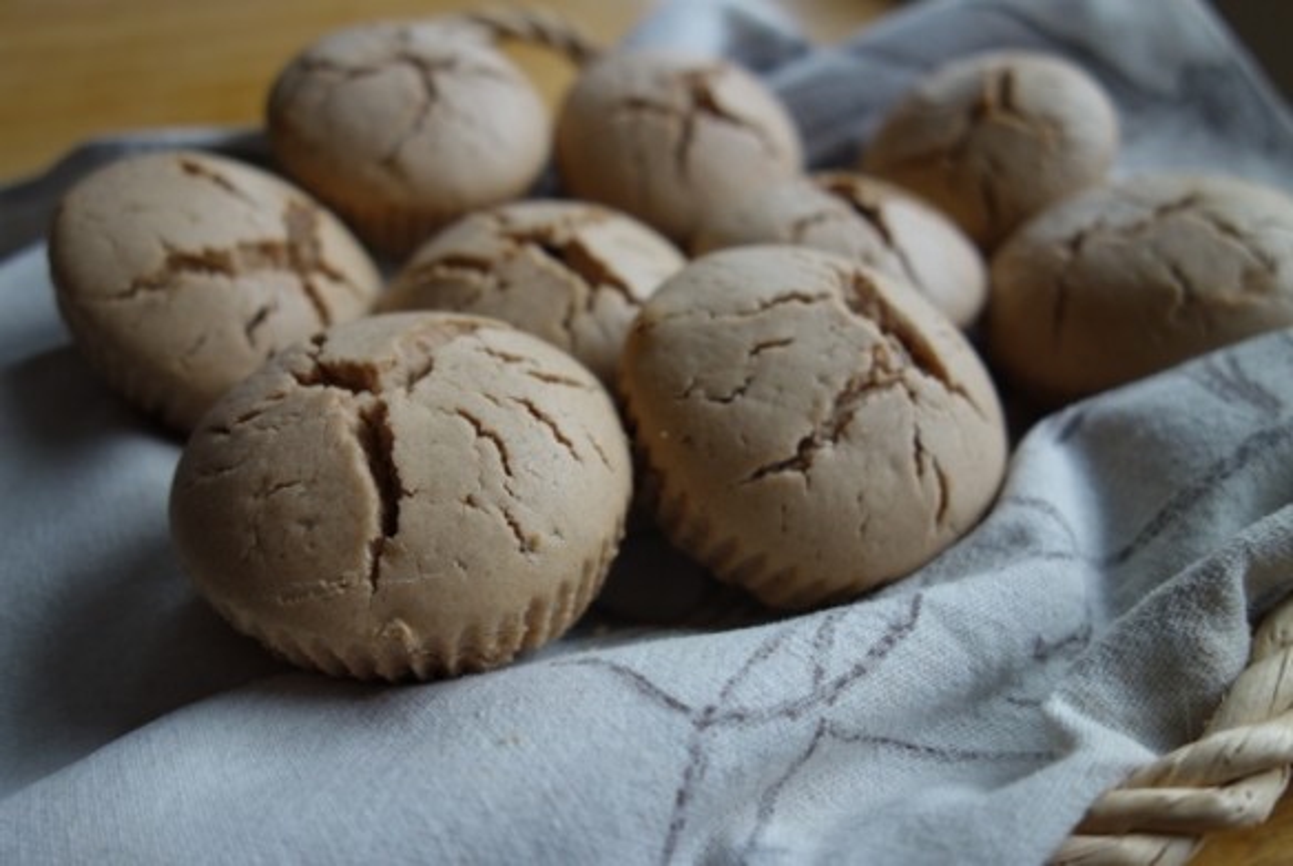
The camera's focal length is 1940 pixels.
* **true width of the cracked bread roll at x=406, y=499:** 69 mm
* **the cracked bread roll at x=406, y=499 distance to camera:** 289 mm
